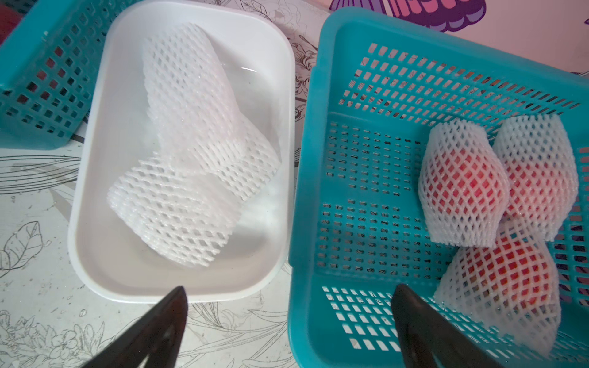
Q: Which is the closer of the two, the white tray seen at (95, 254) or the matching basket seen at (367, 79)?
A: The white tray
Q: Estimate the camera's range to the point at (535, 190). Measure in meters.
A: Roughly 0.220 m
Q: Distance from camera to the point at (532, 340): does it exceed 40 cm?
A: No
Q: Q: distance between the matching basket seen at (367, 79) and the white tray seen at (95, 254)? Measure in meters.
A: Roughly 0.284 m
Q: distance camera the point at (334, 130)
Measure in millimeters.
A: Roughly 268 mm
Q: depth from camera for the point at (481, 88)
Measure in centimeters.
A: Roughly 21.9 cm
